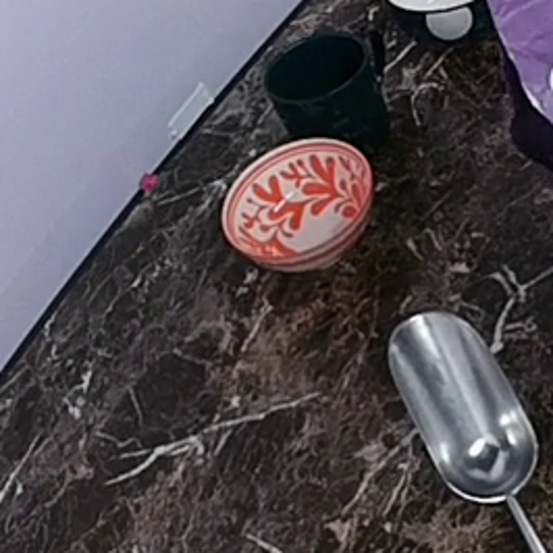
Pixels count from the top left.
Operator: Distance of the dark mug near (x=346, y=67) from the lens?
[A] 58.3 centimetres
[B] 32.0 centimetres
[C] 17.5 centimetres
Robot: [A] 58.3 centimetres
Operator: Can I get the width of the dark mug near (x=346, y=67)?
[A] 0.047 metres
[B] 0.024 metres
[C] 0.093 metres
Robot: [C] 0.093 metres
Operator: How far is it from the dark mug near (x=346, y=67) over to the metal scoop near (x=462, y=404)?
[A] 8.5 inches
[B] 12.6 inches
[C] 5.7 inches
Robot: [B] 12.6 inches
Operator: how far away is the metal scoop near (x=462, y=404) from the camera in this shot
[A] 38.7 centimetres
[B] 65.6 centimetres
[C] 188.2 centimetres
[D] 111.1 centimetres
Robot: [A] 38.7 centimetres
